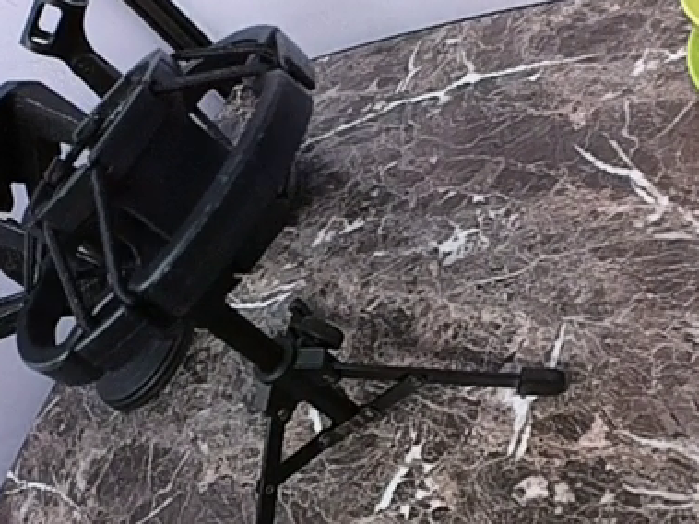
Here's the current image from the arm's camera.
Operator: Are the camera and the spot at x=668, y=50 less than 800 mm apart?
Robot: yep
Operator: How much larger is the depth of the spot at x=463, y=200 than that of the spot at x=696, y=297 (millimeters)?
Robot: 128
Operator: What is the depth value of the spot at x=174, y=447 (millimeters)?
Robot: 407
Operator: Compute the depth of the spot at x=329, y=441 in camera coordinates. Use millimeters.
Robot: 325
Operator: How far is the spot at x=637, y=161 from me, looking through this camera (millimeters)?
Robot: 328
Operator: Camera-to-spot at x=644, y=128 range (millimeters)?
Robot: 338
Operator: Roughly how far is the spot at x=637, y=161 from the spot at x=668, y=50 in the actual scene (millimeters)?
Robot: 99
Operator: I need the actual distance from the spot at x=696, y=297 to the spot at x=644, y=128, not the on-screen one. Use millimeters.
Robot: 121
